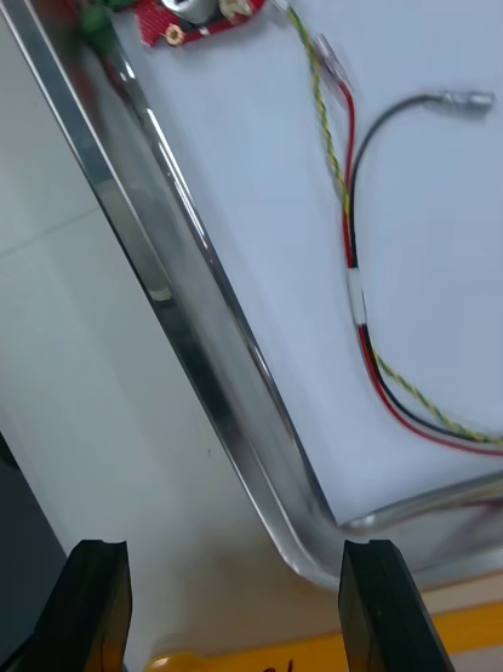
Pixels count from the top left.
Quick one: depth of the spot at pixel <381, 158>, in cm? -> Depth: 17.9cm.
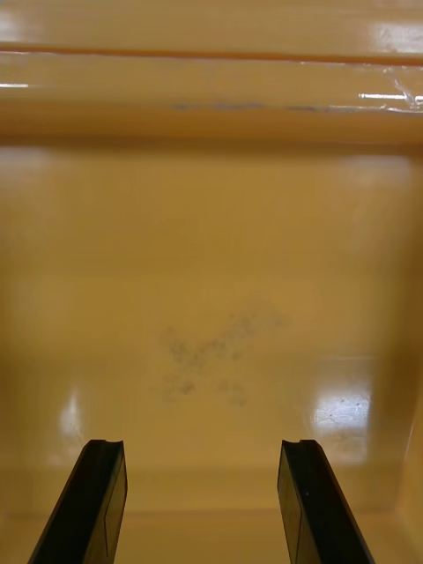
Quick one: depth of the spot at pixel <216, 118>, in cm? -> Depth: 14.4cm.
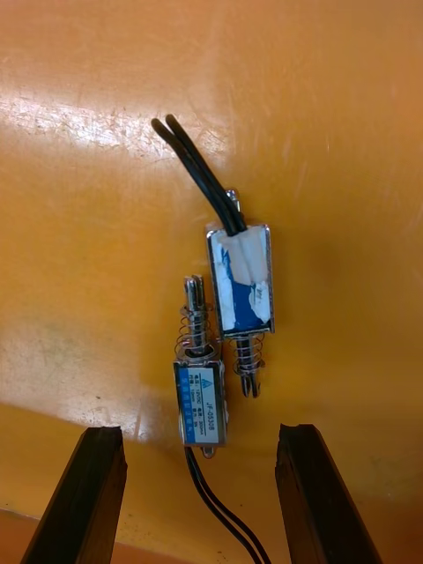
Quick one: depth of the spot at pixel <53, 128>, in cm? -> Depth: 9.9cm.
